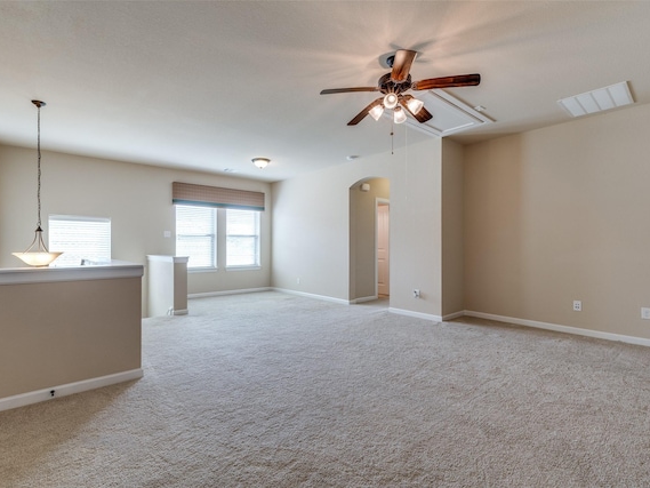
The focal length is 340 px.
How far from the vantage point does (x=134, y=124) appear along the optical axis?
4.00m

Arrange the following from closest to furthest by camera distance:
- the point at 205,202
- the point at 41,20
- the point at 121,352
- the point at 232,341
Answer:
the point at 41,20 < the point at 121,352 < the point at 232,341 < the point at 205,202

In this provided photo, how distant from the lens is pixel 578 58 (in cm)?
270

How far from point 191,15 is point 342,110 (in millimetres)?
1840

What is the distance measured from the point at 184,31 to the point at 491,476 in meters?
3.16

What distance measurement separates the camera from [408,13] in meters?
2.12

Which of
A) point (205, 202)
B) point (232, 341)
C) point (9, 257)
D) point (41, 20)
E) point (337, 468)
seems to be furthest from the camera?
point (205, 202)

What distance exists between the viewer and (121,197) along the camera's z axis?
229 inches

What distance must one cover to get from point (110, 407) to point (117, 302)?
2.61ft

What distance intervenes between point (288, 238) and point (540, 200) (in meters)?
4.65

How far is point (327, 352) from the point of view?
3430mm

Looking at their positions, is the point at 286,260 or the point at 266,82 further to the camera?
the point at 286,260

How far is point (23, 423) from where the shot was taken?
2.02m

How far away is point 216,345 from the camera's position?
3632 millimetres

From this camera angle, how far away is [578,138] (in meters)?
4.13

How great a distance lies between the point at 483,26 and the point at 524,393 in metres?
2.58

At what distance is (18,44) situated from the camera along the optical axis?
2357 millimetres

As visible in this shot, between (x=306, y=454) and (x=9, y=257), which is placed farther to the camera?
(x=9, y=257)

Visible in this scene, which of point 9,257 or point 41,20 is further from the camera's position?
point 9,257

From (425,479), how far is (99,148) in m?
5.77

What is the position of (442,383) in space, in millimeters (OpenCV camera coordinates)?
(924, 1100, 2702)

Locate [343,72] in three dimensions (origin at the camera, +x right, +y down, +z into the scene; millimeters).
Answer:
(150, -1441, 2852)

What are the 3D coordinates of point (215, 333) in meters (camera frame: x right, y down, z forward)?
(-1.36, 1.10, 4.14)
